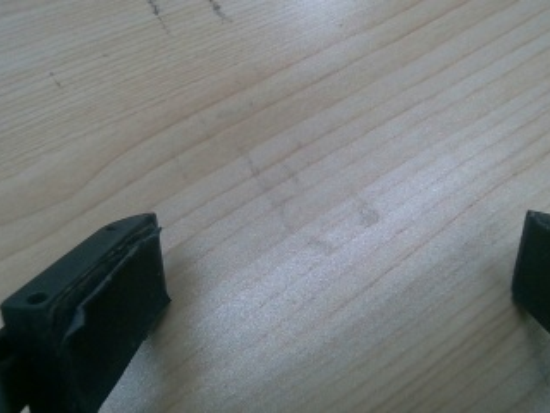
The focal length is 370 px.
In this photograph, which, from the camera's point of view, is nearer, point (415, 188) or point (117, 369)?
point (117, 369)

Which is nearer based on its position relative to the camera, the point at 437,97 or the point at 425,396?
the point at 425,396

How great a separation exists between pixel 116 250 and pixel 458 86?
11.8cm

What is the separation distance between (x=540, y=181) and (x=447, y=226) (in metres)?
0.034

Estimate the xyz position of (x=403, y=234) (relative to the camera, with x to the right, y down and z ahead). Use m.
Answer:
(0.037, 0.008, 0.106)

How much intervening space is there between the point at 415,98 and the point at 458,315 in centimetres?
7.2

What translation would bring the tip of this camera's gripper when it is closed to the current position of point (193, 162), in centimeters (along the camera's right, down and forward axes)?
(-4.3, -2.1, 0.7)

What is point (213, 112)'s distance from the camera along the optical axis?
0.127 metres

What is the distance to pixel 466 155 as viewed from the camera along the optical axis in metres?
0.115

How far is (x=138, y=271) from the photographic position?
0.256 feet

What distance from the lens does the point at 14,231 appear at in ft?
0.377

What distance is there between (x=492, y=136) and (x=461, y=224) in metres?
0.034

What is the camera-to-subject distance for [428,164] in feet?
0.374

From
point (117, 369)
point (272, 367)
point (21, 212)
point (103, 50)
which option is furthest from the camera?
point (103, 50)

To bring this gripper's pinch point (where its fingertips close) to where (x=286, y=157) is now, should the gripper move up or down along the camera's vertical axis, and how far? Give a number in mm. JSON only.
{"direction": "up", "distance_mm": 23}

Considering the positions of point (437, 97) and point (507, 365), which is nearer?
point (507, 365)

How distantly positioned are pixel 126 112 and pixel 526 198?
13.2 cm

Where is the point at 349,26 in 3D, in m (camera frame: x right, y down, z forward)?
(0.028, -0.068, 0.139)

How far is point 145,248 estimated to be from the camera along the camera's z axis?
8.0 cm

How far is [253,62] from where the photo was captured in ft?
0.443

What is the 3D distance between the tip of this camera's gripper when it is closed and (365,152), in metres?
0.028

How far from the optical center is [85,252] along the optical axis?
0.072m

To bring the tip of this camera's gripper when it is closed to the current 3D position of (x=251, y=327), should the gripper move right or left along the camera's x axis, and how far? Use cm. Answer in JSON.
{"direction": "left", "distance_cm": 2.3}

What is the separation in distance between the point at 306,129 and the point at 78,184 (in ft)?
0.242

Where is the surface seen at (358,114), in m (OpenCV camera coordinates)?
(0.028, -0.031, 0.123)

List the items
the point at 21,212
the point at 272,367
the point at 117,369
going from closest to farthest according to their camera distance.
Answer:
the point at 117,369 → the point at 272,367 → the point at 21,212

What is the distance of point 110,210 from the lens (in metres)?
0.115
